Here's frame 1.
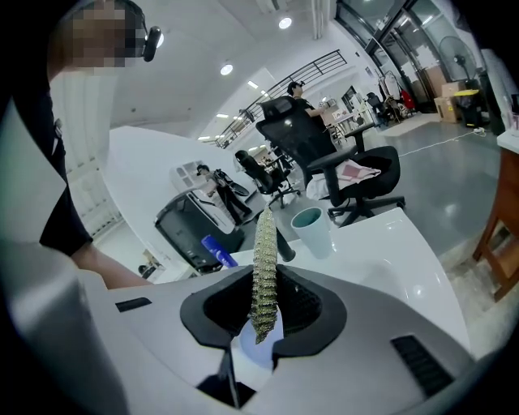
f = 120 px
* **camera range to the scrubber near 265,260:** 9cm
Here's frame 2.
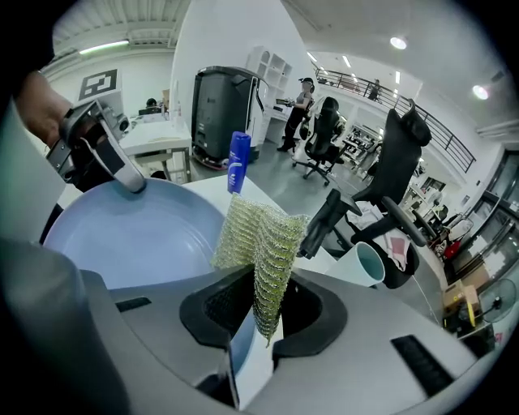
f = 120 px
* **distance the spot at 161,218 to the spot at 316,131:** 185cm
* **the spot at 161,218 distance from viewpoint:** 14cm
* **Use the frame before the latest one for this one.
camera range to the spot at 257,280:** 8cm
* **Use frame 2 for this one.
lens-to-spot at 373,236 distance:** 42cm
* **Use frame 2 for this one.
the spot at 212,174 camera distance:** 125cm
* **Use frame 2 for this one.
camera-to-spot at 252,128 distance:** 126cm
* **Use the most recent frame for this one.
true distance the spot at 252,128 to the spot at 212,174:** 70cm
